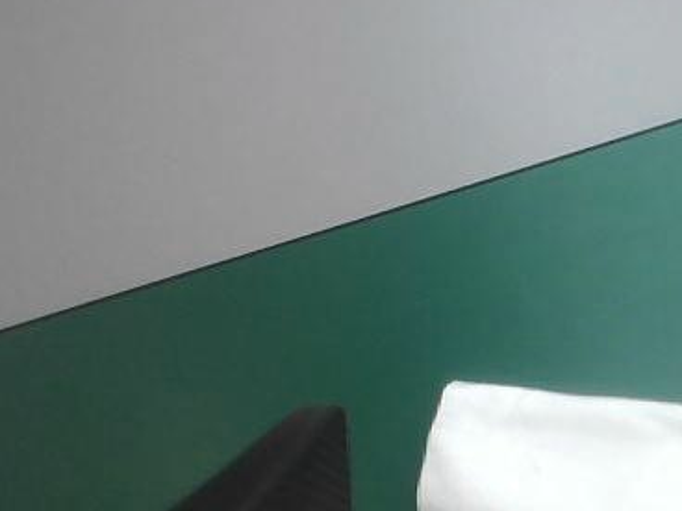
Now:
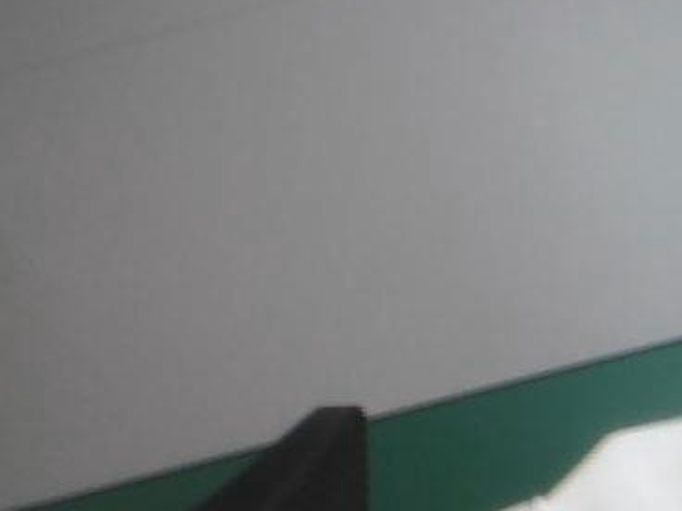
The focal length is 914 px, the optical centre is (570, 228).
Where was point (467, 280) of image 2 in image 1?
[300, 137]
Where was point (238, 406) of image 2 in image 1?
[80, 261]
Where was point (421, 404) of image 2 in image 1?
[255, 247]
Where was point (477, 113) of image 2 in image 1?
out of view
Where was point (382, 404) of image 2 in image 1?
[218, 250]
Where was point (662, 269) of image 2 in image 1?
[481, 118]
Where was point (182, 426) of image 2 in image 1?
[26, 282]
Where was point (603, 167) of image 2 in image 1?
[430, 30]
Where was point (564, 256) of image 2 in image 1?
[391, 111]
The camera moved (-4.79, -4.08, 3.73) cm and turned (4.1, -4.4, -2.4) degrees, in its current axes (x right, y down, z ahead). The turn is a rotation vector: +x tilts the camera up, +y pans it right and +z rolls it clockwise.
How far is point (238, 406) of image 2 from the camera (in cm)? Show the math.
Same point in image 1: (80, 261)
Lens distortion: small
With the camera's turn undone = (80, 261) rotated by (-4.1, 4.4, 2.4) degrees = (163, 306)
Parallax in y = 306 - 406 = -100 px
Pixels from centre = 306 - 228 = 78 px
Depth = (focal length * move down - pixels from centre * move ahead) / parallax = (914 * (-4.08) - 78 * 3.73) / (-100) = (-3729.12 - 290.94) / (-100) = -4020.06 / (-100) = 40.2 cm
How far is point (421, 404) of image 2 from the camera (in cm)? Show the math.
Same point in image 1: (255, 247)
Lens distortion: small
With the camera's turn undone = (255, 247) rotated by (-4.1, 4.4, 2.4) degrees = (329, 300)
Parallax in y = 300 - 404 = -104 px
Pixels from centre = 300 - 228 = 72 px
Depth = (focal length * move down - pixels from centre * move ahead) / parallax = (914 * (-4.08) - 72 * 3.73) / (-104) = (-3729.12 - 268.56) / (-104) = -3997.68 / (-104) = 38.4 cm
